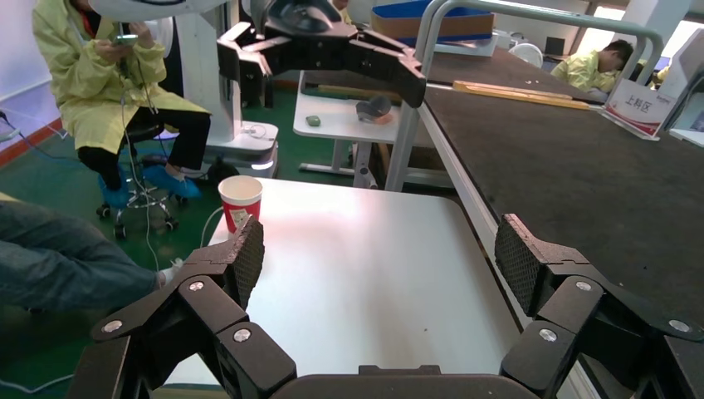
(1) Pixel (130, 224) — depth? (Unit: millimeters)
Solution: 1821
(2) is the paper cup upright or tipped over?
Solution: upright
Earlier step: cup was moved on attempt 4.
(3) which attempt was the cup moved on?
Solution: attempt 4
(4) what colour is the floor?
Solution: green
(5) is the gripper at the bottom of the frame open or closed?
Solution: open
